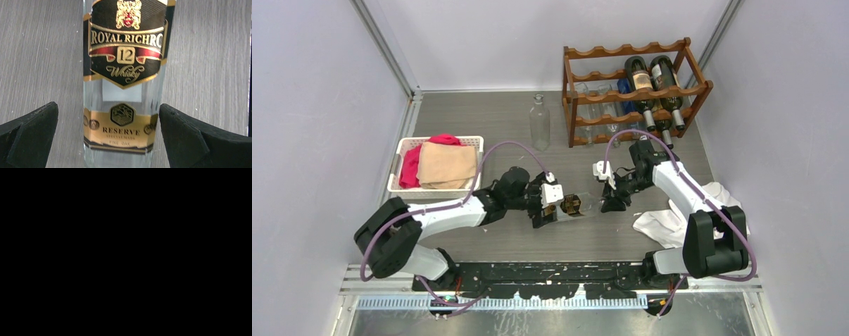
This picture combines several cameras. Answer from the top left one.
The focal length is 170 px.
Is the target, the glossy black-and-gold label located at x=125, y=42, left or right of where the fingers are? Reply in plain English.
=> Horizontally, the glossy black-and-gold label located at x=125, y=42 is offset from the gripper to the right.
tcp to the glossy black-and-gold label located at x=125, y=42 along the approach axis, how far
Reply in plain English.
=> Only counting the approach direction, the glossy black-and-gold label located at x=125, y=42 is forward of the fingertip plane by 1.5 centimeters.
